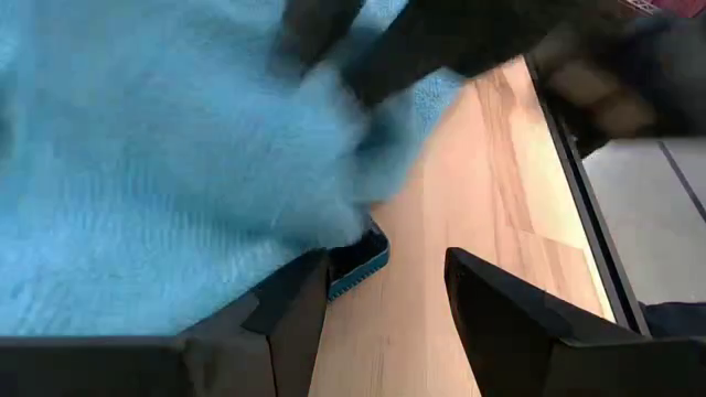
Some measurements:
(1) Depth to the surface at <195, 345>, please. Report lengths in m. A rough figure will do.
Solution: 0.04 meters.
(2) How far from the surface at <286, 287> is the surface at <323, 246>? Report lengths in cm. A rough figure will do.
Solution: 3 centimeters.
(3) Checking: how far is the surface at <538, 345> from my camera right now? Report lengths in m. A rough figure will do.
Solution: 0.06 meters.
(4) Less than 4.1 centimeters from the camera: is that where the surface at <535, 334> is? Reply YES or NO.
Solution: NO.
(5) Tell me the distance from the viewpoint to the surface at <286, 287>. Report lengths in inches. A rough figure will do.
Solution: 3 inches.
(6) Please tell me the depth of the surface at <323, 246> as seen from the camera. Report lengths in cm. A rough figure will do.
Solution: 11 centimeters.
